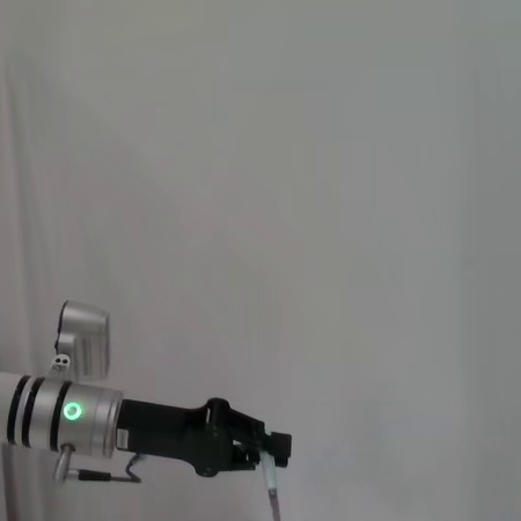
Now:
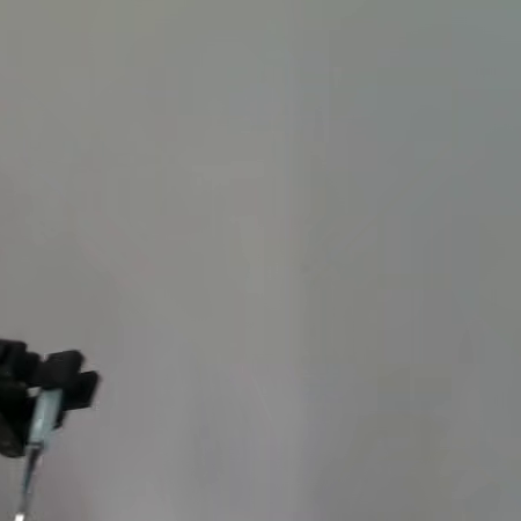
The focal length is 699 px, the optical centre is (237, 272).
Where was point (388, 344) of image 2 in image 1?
out of view
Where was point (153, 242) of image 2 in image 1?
[306, 236]
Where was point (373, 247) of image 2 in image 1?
out of view
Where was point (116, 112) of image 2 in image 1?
[268, 110]
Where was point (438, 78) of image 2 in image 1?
out of view
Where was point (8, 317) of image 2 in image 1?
[167, 309]
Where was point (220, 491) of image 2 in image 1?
[379, 483]
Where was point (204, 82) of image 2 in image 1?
[357, 75]
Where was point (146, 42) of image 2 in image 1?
[298, 38]
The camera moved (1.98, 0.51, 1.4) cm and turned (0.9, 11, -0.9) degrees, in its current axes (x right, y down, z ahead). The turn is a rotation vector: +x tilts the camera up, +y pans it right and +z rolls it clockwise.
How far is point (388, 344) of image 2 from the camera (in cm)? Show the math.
In image 1: out of view, so can't triangulate
Depth ≈ 56.9 cm
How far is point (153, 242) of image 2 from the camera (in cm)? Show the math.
In image 1: (306, 236)
Lens distortion: small
With the camera's turn undone = (306, 236) rotated by (-0.9, -11, 0.9) degrees = (172, 247)
Disparity in x = 172 - 153 = 19 px
Pixels from centre = 172 - 237 = -65 px
Depth = (focal length · move right - pixels from centre · move ahead) / disparity = (699 · 1.98 - (-65) · 1.4) / 19 = (1384.02 - (-91)) / 19 = 1475.02 / 19 = 77.6 cm
